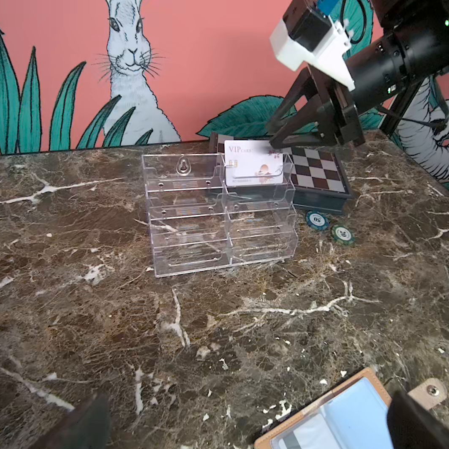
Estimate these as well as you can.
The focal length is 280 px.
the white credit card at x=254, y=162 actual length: 8.4 centimeters
